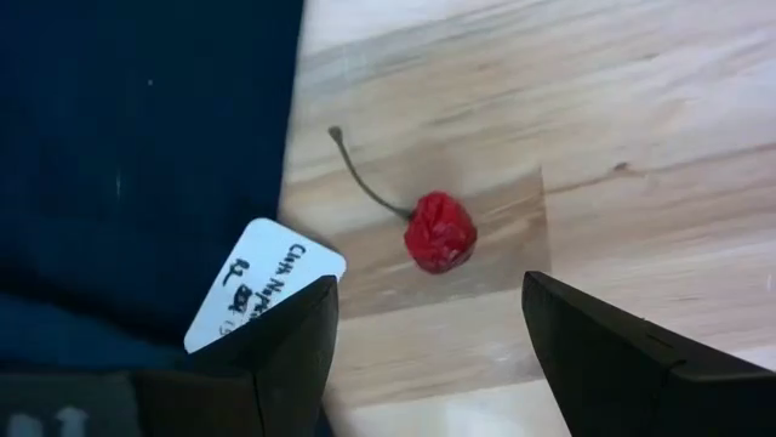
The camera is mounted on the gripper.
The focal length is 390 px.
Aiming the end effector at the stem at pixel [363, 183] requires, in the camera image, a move up.
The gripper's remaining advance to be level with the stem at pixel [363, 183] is 2.2 cm.
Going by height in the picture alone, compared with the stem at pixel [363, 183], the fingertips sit lower.
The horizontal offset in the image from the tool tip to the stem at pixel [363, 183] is 1.9 cm to the left.
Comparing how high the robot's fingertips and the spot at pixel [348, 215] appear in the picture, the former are lower.
